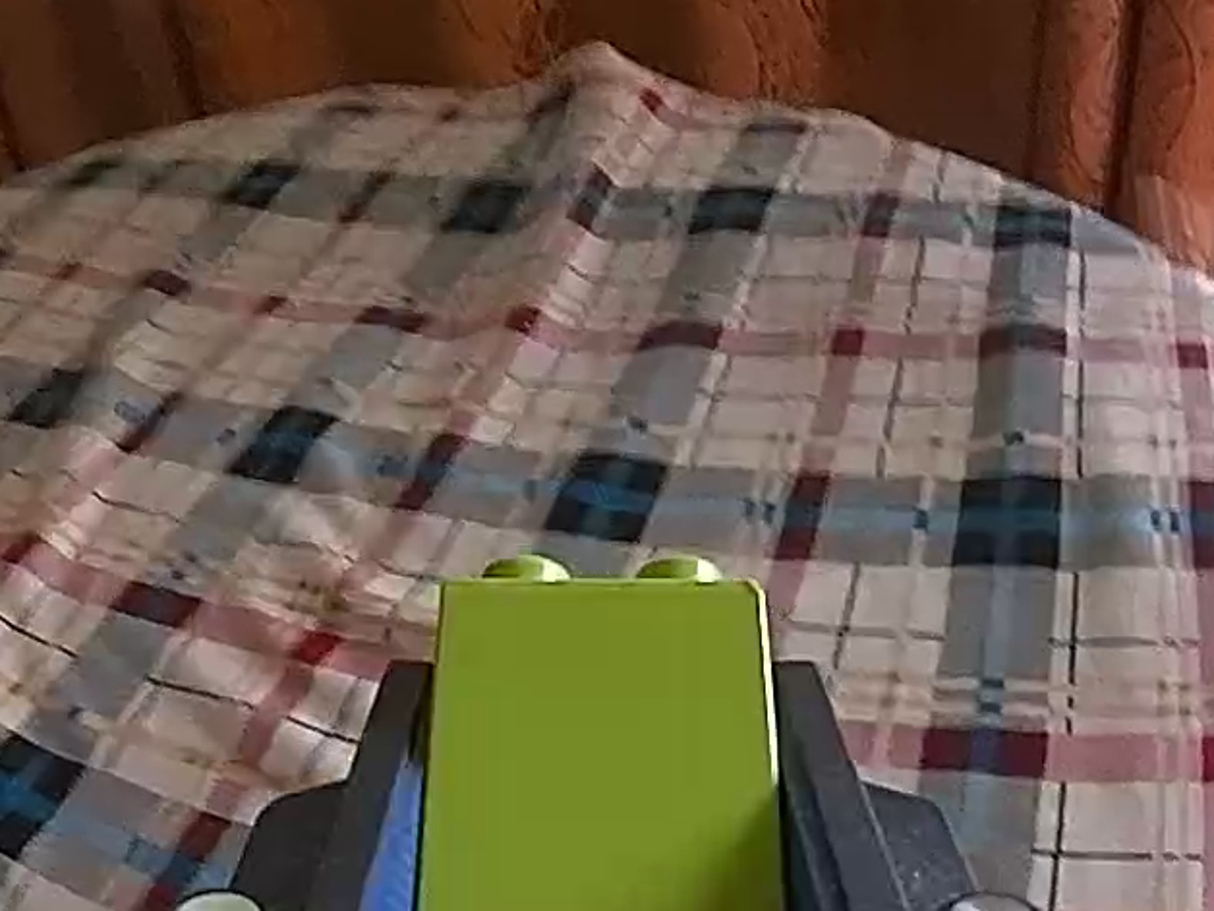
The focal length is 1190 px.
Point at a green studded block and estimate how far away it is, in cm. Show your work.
Position in the image: (604, 782)
Opposite edges: (426, 777), (775, 794)
Span in the image = √((775 − 426)² + (794 − 777)²) = 349 px
Actual span ≈ 3.0 cm
Distance from the camera = focal length × actual span / span in the image = 1190 × 3.0 / 349 = 10.2 cm
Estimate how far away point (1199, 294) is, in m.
0.258
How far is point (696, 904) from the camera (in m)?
0.092
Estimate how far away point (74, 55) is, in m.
0.716
